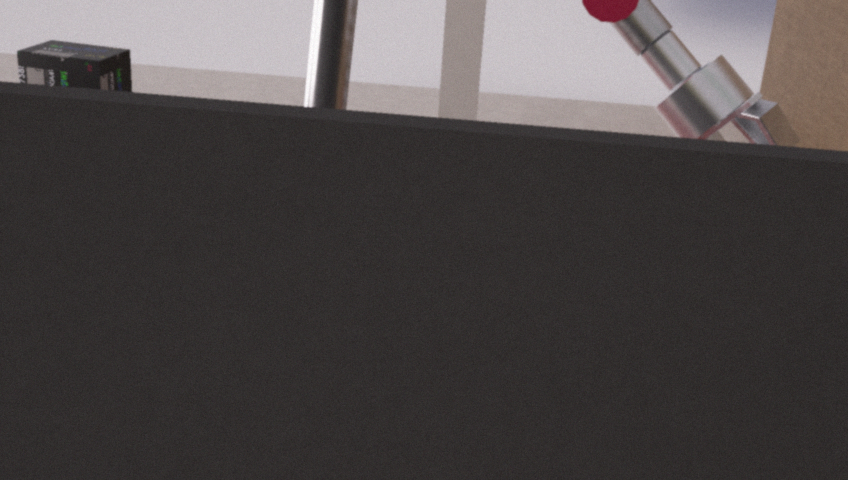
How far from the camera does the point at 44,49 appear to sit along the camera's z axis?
112.1 centimetres

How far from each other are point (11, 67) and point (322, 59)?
193.74 inches

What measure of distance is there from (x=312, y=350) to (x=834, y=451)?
26.9 centimetres

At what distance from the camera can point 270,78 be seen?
5567 mm

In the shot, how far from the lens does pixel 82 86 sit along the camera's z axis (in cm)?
110.5

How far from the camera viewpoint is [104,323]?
20.75 inches

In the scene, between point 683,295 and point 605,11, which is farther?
point 605,11

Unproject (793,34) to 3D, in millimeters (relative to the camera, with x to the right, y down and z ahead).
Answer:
(1819, -1012, 5071)

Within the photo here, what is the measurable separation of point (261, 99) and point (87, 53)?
4097 millimetres

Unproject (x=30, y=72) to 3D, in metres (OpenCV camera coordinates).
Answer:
(-0.425, -0.181, 1.114)

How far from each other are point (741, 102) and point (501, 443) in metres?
0.579

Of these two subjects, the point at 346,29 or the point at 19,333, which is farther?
the point at 346,29

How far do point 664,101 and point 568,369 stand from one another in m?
0.561

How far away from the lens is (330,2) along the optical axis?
1009 mm

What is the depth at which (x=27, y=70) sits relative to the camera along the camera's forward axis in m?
1.114

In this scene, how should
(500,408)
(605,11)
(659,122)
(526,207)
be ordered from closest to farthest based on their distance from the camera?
1. (526,207)
2. (500,408)
3. (605,11)
4. (659,122)

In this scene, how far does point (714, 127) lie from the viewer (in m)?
1.030

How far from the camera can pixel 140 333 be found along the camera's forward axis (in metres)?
0.528

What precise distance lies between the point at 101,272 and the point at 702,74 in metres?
0.665

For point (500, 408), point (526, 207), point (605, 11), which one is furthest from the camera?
point (605, 11)

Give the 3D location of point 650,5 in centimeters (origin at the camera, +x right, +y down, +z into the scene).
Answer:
(22.5, -23.3, 102.3)

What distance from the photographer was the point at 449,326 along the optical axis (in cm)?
51.2

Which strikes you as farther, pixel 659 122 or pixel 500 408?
pixel 659 122
